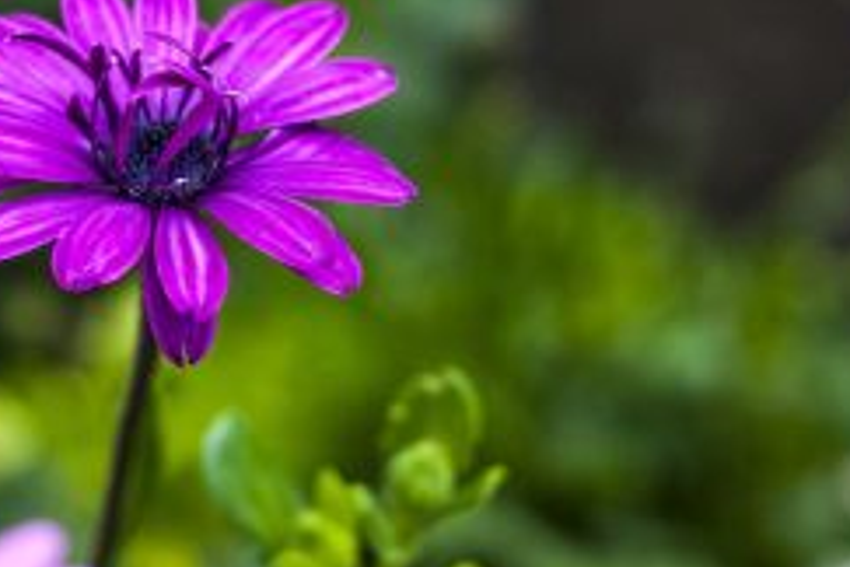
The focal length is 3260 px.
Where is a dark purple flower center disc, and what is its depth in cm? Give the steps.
Position in the image: (162, 162)
Edges: (106, 166), (225, 155)
Span in the image = sqrt((225 - 106)^2 + (166 - 155)^2) = 120 px
True span ≈ 1.3 cm
Depth = focal length * true span / span in the image = 3260 * 1.3 / 120 = 35.3 cm
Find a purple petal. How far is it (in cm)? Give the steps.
Position in the image: (323, 169)
Edges: (232, 166), (414, 187)
Span in the image = sqrt((414 - 232)^2 + (187 - 166)^2) = 183 px
True span ≈ 2.0 cm
Depth = focal length * true span / span in the image = 3260 * 2.0 / 183 = 35.6 cm
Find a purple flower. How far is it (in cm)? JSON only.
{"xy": [155, 145], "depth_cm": 36.3}
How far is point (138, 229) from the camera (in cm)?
34.5
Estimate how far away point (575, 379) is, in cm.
79.0
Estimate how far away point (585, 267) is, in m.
0.81
